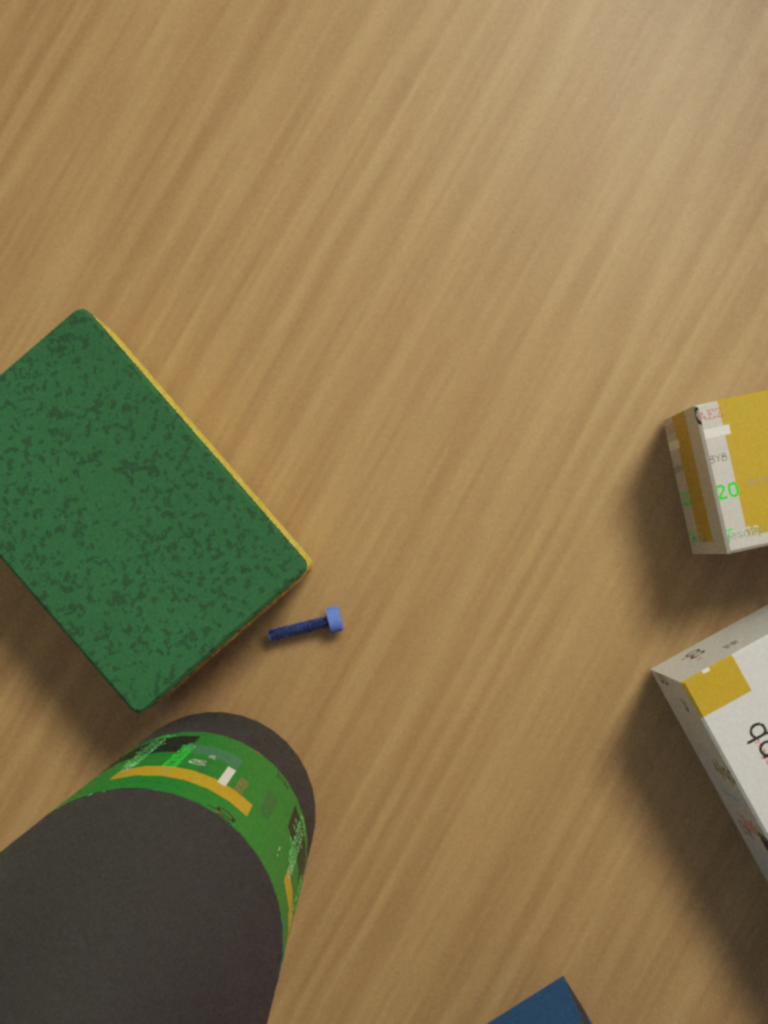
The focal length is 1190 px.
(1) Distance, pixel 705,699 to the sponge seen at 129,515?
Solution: 16.1 centimetres
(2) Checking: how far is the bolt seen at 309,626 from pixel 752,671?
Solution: 12.4 centimetres
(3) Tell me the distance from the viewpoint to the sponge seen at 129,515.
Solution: 32.1 centimetres
